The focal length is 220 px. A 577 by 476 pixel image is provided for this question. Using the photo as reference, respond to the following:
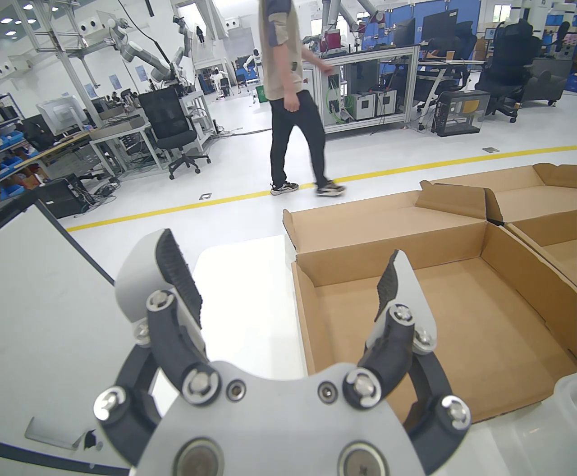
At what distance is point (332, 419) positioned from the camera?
5.3 centimetres

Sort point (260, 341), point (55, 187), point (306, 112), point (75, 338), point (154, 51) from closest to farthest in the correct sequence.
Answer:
point (260, 341) → point (75, 338) → point (306, 112) → point (55, 187) → point (154, 51)

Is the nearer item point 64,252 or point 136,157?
point 64,252

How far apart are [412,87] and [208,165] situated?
2841 mm

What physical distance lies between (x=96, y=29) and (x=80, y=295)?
4.88 meters

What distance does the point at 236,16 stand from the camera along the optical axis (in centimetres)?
490.2

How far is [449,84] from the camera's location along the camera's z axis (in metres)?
2.63

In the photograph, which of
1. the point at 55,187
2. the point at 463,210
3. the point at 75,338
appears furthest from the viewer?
the point at 55,187

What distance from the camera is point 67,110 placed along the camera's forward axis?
277.8 centimetres

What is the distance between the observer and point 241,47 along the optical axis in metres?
5.33

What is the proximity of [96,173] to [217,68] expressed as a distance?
13.882 feet

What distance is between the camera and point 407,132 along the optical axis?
2700 millimetres

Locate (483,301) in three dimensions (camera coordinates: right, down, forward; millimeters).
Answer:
(287, 86, 291)

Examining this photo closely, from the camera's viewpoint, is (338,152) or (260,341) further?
(338,152)

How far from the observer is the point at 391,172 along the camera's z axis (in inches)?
80.16

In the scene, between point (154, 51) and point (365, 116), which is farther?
point (154, 51)

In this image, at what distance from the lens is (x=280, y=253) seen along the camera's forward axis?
0.46 m

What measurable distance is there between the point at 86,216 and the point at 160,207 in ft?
3.38

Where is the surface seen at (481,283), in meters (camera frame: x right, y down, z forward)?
(0.303, 0.065, 0.312)

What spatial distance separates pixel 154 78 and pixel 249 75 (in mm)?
3900

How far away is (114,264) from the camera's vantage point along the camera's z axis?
167.2 cm

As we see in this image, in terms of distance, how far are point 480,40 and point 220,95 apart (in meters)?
5.72

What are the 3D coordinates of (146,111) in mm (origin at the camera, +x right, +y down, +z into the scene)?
(-1698, -1638, 2615)
